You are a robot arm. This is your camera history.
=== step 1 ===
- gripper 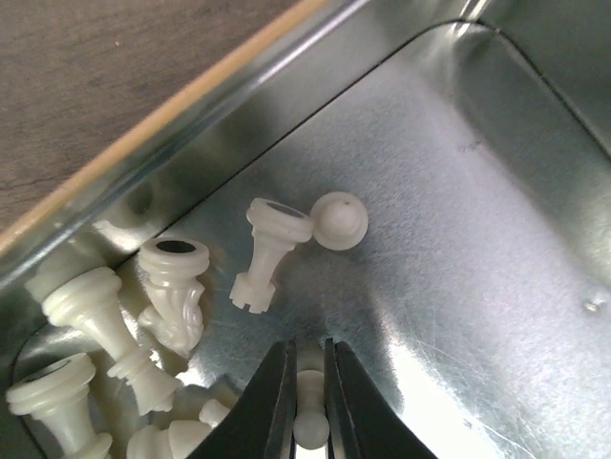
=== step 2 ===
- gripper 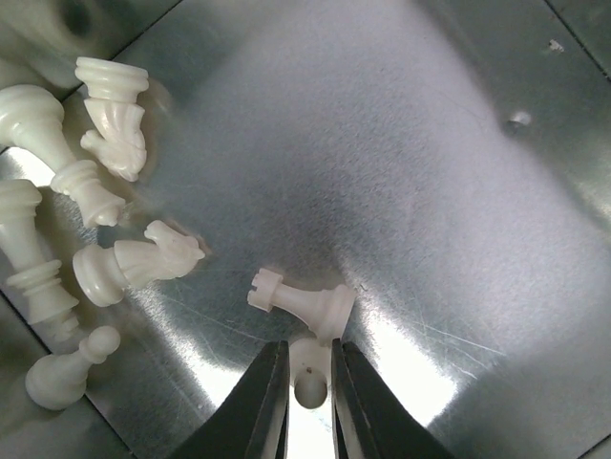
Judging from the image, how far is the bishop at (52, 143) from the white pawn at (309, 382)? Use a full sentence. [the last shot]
The direct distance between the bishop at (52, 143) and the white pawn at (309, 382) works out to 9.2 cm.
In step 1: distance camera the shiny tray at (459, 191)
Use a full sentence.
The depth at the shiny tray at (459, 191) is 10.4 cm.
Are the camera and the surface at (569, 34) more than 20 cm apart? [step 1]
No.
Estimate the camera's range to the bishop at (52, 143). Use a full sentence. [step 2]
The bishop at (52, 143) has a depth from the camera of 9.9 cm.
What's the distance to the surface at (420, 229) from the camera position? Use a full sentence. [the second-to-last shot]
The surface at (420, 229) lies at roughly 10.5 cm from the camera.
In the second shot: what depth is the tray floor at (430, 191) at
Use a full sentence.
The z-distance from the camera to the tray floor at (430, 191) is 11.2 cm.
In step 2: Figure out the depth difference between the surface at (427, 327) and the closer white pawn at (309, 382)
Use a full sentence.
The surface at (427, 327) sits deeper in the scene than the white pawn at (309, 382), by 2.1 cm.
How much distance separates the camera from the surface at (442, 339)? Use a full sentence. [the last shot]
Measured from the camera, the surface at (442, 339) is 11.3 cm away.
